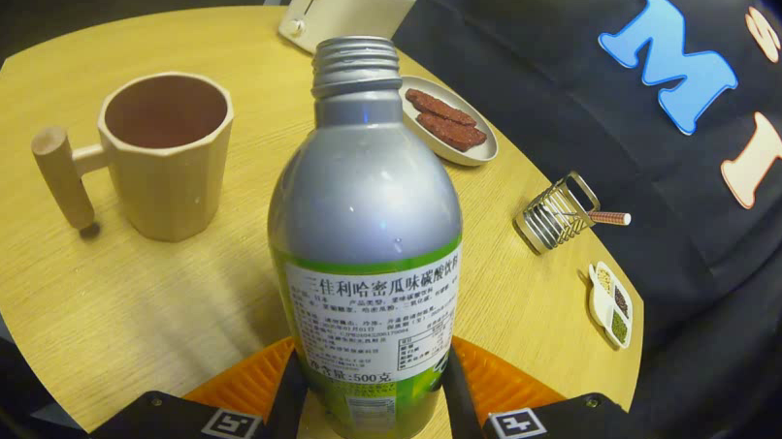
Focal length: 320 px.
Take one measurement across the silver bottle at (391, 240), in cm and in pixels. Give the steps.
True size ≈ 5.6 cm
Endpoints: (269, 240), (461, 240)
Size in pixels = 461 - 269 = 192 px
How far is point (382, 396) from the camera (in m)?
0.10
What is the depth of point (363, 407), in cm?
10.2
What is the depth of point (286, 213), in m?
0.08
